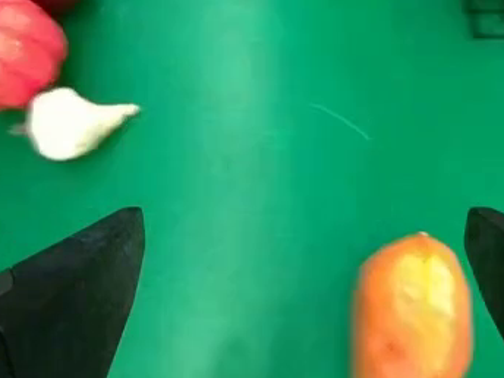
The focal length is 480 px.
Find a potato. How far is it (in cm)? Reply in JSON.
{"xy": [410, 325], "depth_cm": 22.3}
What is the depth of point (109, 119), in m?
0.327
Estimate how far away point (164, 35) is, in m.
0.378
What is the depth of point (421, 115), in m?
0.341
